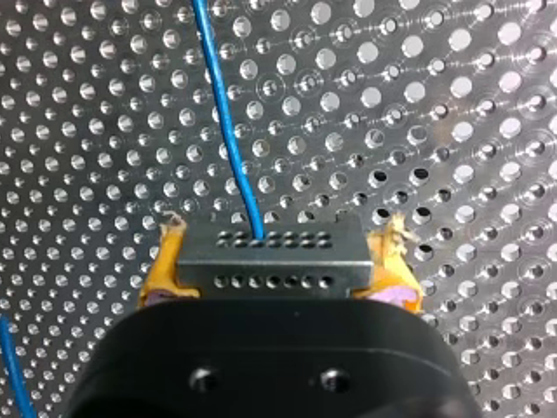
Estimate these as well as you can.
- depth of the point at (x=307, y=168)
Give it in centimetres. A rough figure will do. Digits only.
= 27
- depth of the connector at (x=270, y=256)
Give it in centimetres. A rough figure will do. Digits only.
= 12
- depth of the point at (x=533, y=392)
Give it in centimetres. A rough figure will do. Digits only.
= 27
- depth of the point at (x=49, y=183)
Give it in centimetres. A rough figure will do. Digits only.
= 33
- depth of the point at (x=199, y=159)
Give it in centimetres. A rough figure will do. Digits only.
= 29
- depth of the point at (x=181, y=103)
Give it in centimetres. A rough figure will do. Digits only.
= 28
- Estimate the real-world distance between the point at (x=199, y=159) and the point at (x=307, y=168). Give it in centimetres. A rough figure will do. Digits only.
= 6
